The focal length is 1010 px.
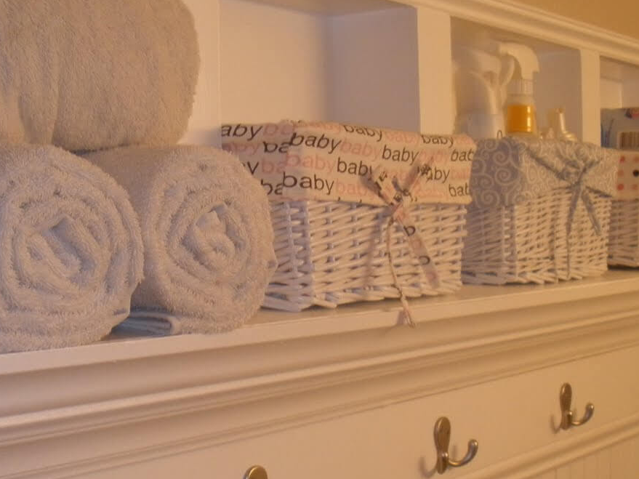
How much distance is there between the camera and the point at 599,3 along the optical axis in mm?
1601

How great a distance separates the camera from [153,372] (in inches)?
26.1

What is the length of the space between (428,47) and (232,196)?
1.73ft

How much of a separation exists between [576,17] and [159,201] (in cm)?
106

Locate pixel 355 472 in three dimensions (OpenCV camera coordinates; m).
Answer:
(0.03, 0.22, 0.94)

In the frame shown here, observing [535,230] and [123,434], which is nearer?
[123,434]

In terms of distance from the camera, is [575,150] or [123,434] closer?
[123,434]

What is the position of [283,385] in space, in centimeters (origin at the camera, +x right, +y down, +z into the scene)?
(-3, 12, 80)

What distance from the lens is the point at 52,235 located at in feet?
1.92

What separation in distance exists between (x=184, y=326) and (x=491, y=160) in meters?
0.57

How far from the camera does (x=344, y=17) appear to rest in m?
1.17

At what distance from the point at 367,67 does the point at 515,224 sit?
0.24 meters

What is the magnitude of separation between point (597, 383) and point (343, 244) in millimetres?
634

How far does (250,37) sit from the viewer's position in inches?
41.7

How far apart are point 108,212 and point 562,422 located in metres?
0.84

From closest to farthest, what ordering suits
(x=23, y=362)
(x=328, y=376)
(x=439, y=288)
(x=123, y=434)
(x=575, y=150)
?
(x=23, y=362) → (x=123, y=434) → (x=328, y=376) → (x=439, y=288) → (x=575, y=150)

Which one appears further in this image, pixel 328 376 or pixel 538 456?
pixel 538 456

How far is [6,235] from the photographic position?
21.6 inches

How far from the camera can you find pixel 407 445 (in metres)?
1.01

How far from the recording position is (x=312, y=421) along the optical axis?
2.89 ft

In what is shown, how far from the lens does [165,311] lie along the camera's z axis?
662 mm

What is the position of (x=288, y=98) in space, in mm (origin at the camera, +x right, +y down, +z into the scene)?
(-33, -151, 1102)

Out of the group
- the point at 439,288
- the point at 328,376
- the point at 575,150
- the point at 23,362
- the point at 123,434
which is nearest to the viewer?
the point at 23,362
